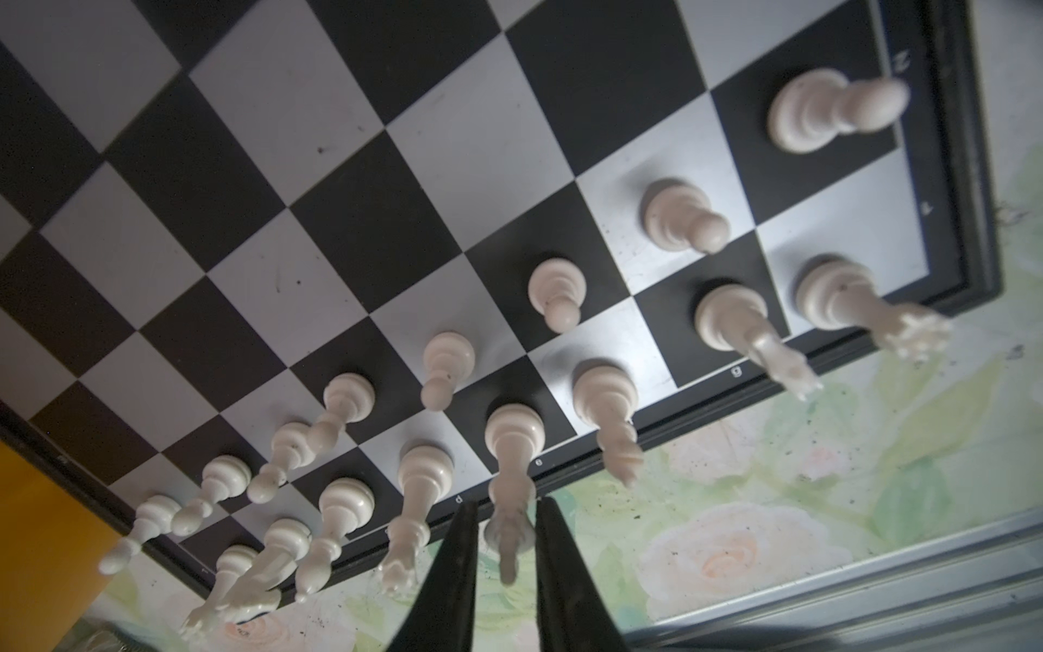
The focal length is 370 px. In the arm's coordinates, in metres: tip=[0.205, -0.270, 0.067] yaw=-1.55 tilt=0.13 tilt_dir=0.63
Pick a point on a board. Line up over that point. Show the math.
Board: at (295, 184)
Going straight down, the gripper lands at: (512, 430)
Gap right in the image: about -0.059 m
Gap up in the image: about 0.076 m
Image right, in the arm's axes = (cos(yaw), sin(yaw)) = (cos(-1.55), sin(-1.55)) = (0.021, -1.000)
Image up, in the arm's axes = (-sin(yaw), cos(yaw)) = (1.000, 0.021)
Move = gap right * image right + gap up * image up = -0.059 * (0.021, -1.000) + 0.076 * (1.000, 0.021) = (0.075, 0.061) m
New position = tip + move = (0.205, -0.270) + (0.075, 0.061) = (0.280, -0.209) m
Distance to move = sqrt(0.075^2 + 0.061^2) = 0.097 m
Lined up to begin with (within 0.02 m)? 0.097 >= 0.02, so no
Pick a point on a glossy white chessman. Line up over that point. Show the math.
Glossy white chessman: at (823, 107)
Going straight down, the gripper lands at: (512, 430)
Gap right in the image: about 0.067 m
Gap up in the image: about 0.092 m
Image right, in the arm's axes = (cos(yaw), sin(yaw)) = (cos(-1.55), sin(-1.55)) = (0.021, -1.000)
Image up, in the arm's axes = (-sin(yaw), cos(yaw)) = (1.000, 0.021)
Move = gap right * image right + gap up * image up = 0.067 * (0.021, -1.000) + 0.092 * (1.000, 0.021) = (0.093, -0.065) m
New position = tip + move = (0.205, -0.270) + (0.093, -0.065) = (0.298, -0.335) m
Distance to move = sqrt(0.093^2 + (-0.065)^2) = 0.113 m
Lined up to begin with (within 0.02 m)? 0.113 >= 0.02, so no
